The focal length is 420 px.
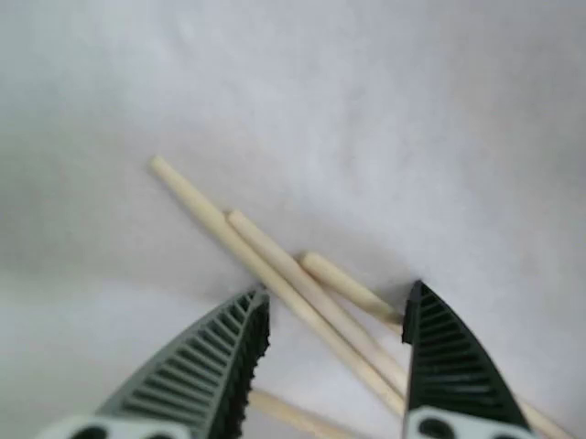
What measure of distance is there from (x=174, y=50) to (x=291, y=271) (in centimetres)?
7.5

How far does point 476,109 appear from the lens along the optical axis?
0.111 meters

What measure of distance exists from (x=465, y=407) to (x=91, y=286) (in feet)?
0.405

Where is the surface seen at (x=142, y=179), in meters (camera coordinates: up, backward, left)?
(0.011, -0.130, 0.044)

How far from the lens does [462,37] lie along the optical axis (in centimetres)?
10.3

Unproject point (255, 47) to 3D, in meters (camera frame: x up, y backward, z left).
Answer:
(0.044, -0.111, 0.007)

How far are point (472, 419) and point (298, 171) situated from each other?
7.7 cm

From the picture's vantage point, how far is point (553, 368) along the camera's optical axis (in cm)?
15.7

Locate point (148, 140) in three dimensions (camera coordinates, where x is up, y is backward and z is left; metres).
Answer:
(0.022, -0.124, 0.040)

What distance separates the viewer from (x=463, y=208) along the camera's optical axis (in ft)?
0.411

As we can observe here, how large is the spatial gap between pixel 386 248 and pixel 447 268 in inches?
0.84

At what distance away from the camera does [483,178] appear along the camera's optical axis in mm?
121

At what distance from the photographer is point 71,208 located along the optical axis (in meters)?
0.135

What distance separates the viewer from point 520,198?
0.404 feet

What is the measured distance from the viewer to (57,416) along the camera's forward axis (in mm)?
178

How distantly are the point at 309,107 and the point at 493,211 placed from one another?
64 millimetres

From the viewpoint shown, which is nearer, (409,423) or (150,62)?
(409,423)

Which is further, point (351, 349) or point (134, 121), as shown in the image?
point (351, 349)

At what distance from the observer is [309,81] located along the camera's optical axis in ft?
0.373

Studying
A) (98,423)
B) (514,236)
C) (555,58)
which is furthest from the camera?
(514,236)

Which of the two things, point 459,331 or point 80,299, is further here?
point 80,299

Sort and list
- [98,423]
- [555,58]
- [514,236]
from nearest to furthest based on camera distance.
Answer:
[98,423] < [555,58] < [514,236]
